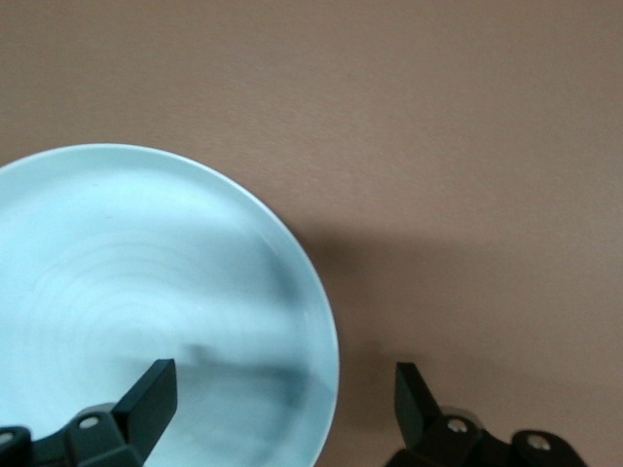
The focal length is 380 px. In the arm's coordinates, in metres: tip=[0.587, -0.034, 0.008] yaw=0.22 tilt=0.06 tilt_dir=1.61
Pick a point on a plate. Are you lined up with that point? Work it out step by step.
Plate: pixel (141, 258)
Where the gripper would land: (289, 365)
Offset right in the image ≈ -0.066 m
Offset up in the image ≈ 0.050 m
Image right, in the arm's axes = (cos(yaw), sin(yaw)) = (cos(0.22), sin(0.22)) = (0.976, 0.218)
Image up, in the arm's axes = (-sin(yaw), cos(yaw)) = (-0.218, 0.976)
Move = offset right × image right + offset up × image up = -0.066 × (0.976, 0.218) + 0.050 × (-0.218, 0.976) = (-0.075, 0.034) m
Target = tip + move = (0.587, -0.034) + (-0.075, 0.034) = (0.512, 0.000) m
Length of the move = √((-0.075)² + 0.034²) = 0.082 m
Lined up (within 0.02 m)? 0.082 ≥ 0.02, so no
